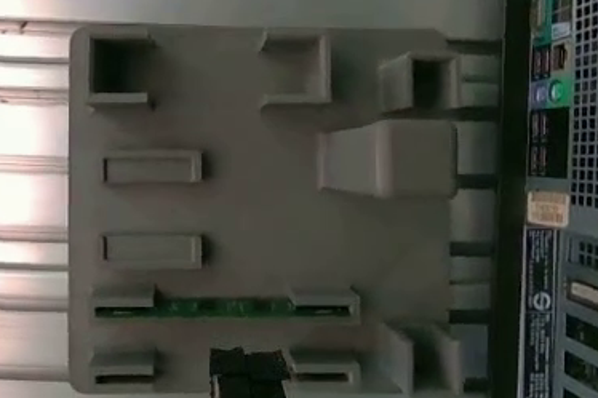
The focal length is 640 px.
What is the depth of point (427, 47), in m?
0.36
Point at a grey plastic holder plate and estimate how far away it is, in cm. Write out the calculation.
Pixel: (203, 127)
Edges: (71, 210), (448, 210)
Apparent size = 448 - 71 = 377 px
True size ≈ 21.5 cm
Depth = focal length × true size / apparent size = 640 × 21.5 / 377 = 36.5 cm
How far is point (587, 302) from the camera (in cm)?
31.4
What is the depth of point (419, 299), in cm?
36.2
